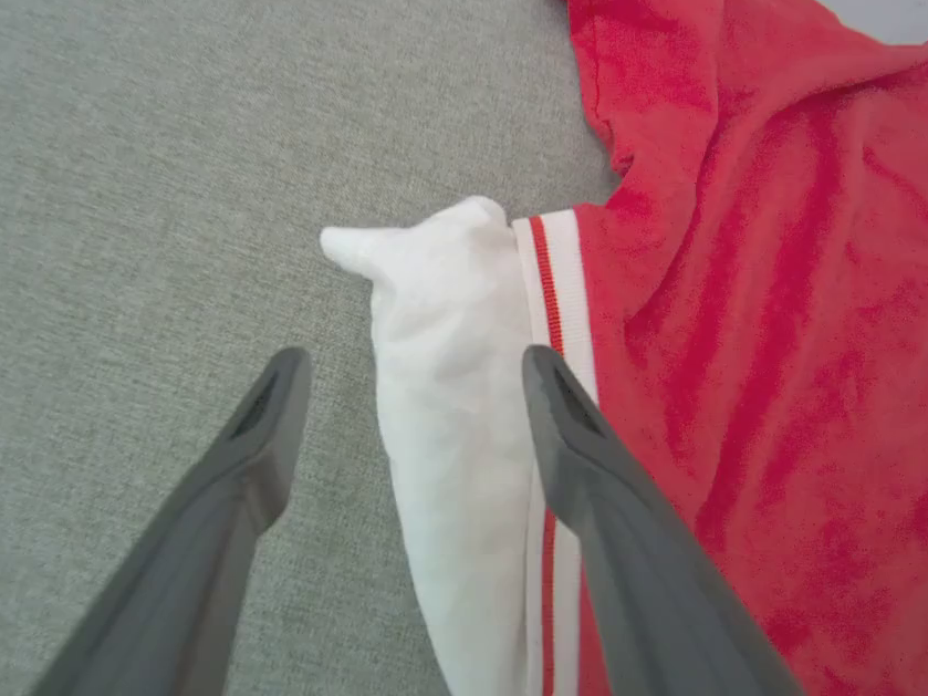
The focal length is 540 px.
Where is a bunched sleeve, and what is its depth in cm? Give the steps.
Position in the image: (440, 365)
Opposite edges: (413, 225), (525, 631)
Span in the image = √((525 − 413)² + (631 − 225)²) = 421 px
Physical span ≈ 10.5 cm
Depth = focal length × physical span / span in the image = 540 × 10.5 / 421 = 13.5 cm
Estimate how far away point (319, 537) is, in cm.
14.0
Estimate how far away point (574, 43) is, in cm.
22.8
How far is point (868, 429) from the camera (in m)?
0.17
